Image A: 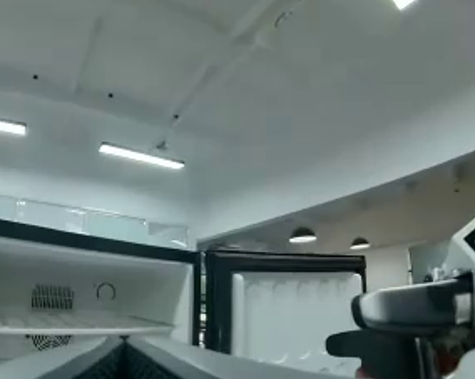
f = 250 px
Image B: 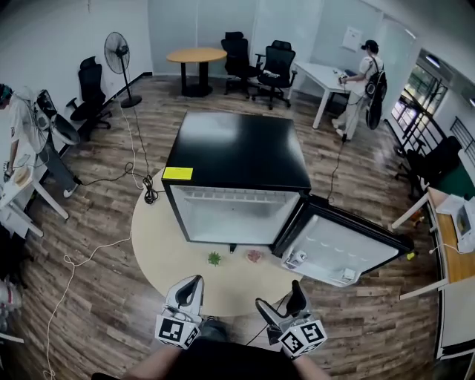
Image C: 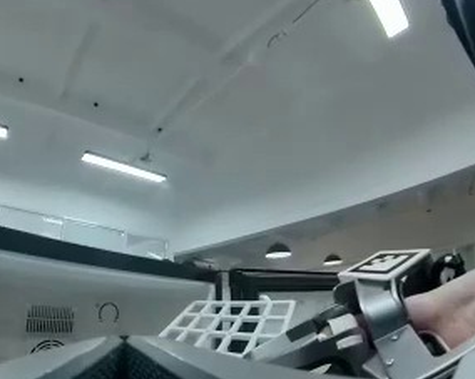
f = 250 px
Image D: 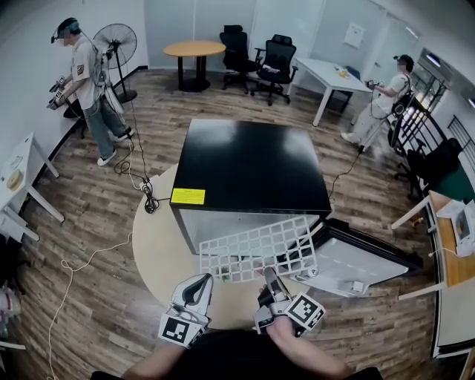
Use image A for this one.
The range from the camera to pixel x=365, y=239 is 4.90 m.
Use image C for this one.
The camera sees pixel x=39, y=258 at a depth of 0.18 m.
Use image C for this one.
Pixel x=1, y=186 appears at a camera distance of 2.88 m.
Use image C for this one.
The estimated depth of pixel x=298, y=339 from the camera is 0.20 m.
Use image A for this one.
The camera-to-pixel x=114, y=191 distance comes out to 4.55 m.
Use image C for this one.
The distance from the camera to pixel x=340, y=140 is 3.80 m.
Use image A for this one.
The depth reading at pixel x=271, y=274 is 0.48 m.
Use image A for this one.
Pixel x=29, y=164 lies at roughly 3.41 m from the camera.
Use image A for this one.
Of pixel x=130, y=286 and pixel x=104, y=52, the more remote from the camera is pixel x=104, y=52.
